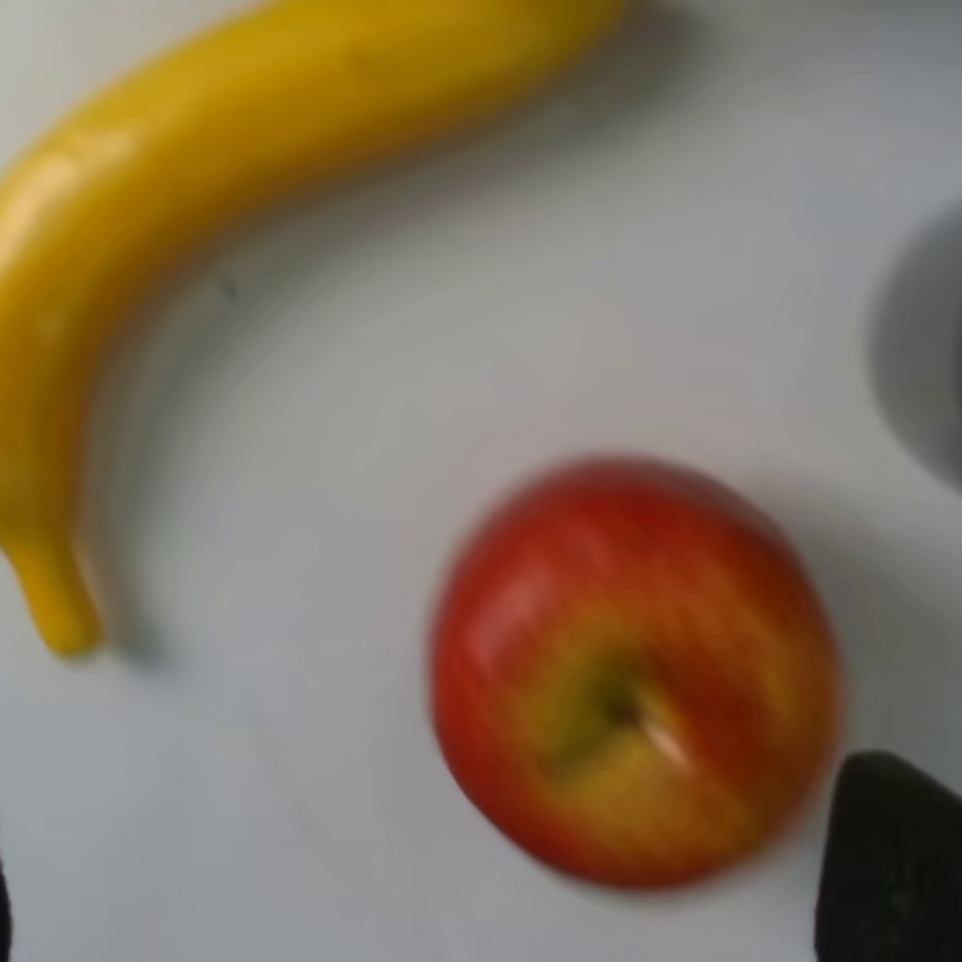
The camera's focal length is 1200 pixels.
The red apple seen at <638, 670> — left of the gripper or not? No
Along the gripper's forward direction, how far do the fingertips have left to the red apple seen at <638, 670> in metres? Approx. 0.088 metres
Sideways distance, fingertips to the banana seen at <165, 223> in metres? Left: 0.047 metres
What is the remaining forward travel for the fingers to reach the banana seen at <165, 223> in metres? Approx. 0.167 metres
